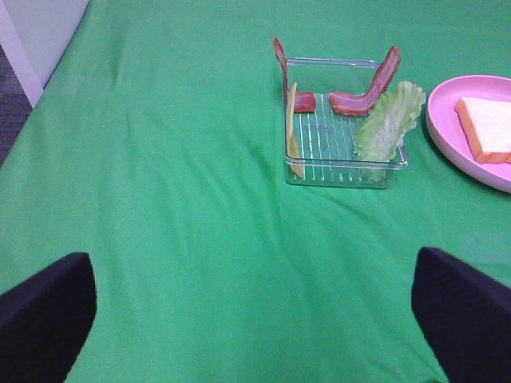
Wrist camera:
Input: For the next grasp on the lettuce near (x=394, y=113), shift left or shift right? Tell me briefly.
Output: Right, as far as I can tell.
Input: fingertips to the lettuce near (x=394, y=113), forward component along the gripper's axis only (cm)? Tell me briefly.
Output: Around 34.8 centimeters to go.
